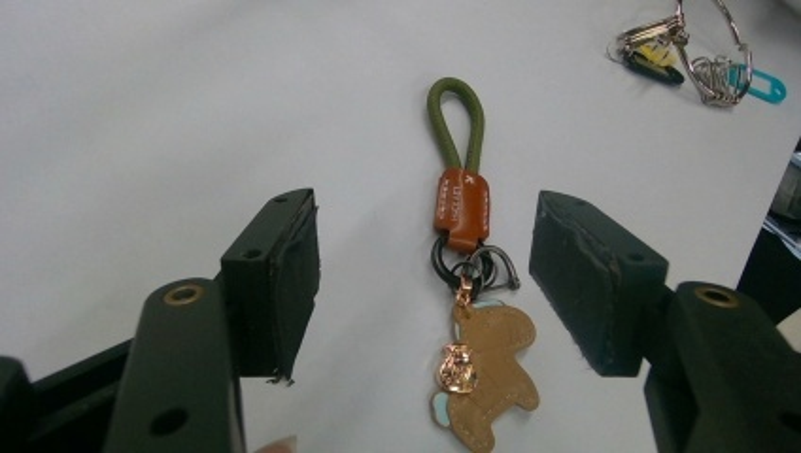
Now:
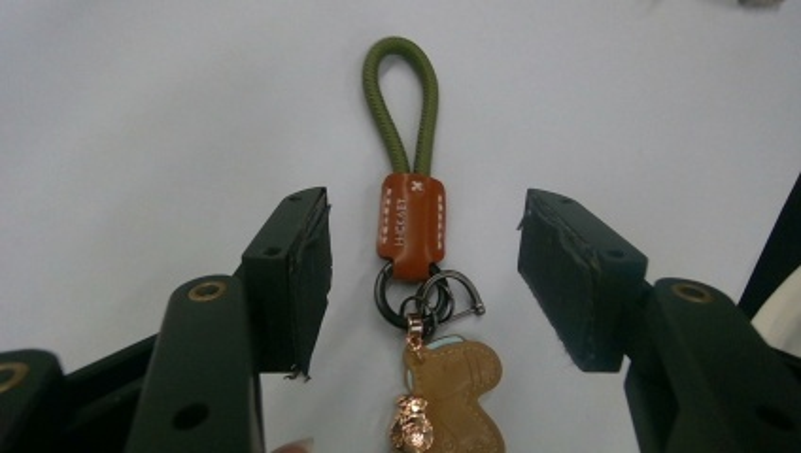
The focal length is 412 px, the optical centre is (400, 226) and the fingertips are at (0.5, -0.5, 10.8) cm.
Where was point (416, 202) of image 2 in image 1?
[468, 191]
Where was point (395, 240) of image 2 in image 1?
[451, 217]
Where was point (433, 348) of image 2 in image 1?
[477, 307]
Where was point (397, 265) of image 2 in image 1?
[452, 235]
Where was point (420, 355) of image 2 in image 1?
[468, 310]
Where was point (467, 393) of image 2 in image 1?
[506, 348]
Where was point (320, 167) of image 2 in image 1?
[386, 165]
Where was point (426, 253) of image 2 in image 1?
[475, 230]
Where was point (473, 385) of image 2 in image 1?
[511, 343]
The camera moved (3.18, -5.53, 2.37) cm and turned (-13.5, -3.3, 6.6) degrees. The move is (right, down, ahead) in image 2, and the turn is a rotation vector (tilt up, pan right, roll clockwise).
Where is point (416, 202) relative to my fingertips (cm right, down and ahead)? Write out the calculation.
Same point in image 1: (468, 191)
Lens distortion: small
Without the rotation = (468, 191) rotated by (13.5, 3.3, -6.6) degrees = (486, 79)
Shift in y = 79 − 202 = -123 px
Pixels from centre = 79 − 226 = -147 px
Depth = (focal length × move down − pixels from centre × move ahead) / shift = (412 × (-5.53) − (-147) × 2.37) / (-123) = (-2278.36 − (-348.39)) / (-123) = -1929.97 / (-123) = 15.7 cm
Right of the camera = (x − centre x) × depth / focal length = (416 − 400) × 15.7 / 412 = 0.6 cm
Down from the camera = (y − centre y) × depth / focal length = (202 − 226) × 15.7 / 412 = -0.9 cm
Offset = (right, down, depth) − fingertips = (0.6, -0.9, 15.7) − (0.5, -0.5, 10.8) = (0.1, -0.4, 4.9) cm
Would closing now pinch that exact spot? no
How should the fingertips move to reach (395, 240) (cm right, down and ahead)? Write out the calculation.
Same point in image 1: (451, 217)
Lens distortion: small
Without the rotation = (451, 217) rotated by (13.5, 3.3, -6.6) degrees = (470, 110)
Shift in y = 110 − 240 = -130 px
Pixels from centre = 110 − 226 = -116 px
Depth = (focal length × move down − pixels from centre × move ahead) / shift = (412 × (-5.53) − (-116) × 2.37) / (-130) = (-2278.36 − (-274.92)) / (-130) = -2003.44 / (-130) = 15.4 cm
Right of the camera = (x − centre x) × depth / focal length = (395 − 400) × 15.4 / 412 = -0.2 cm
Down from the camera = (y − centre y) × depth / focal length = (240 − 226) × 15.4 / 412 = 0.5 cm
Offset = (right, down, depth) − fingertips = (-0.2, 0.5, 15.4) − (0.5, -0.5, 10.8) = (-0.7, 1.0, 4.6) cm
Would closing now pinch that exact spot? no
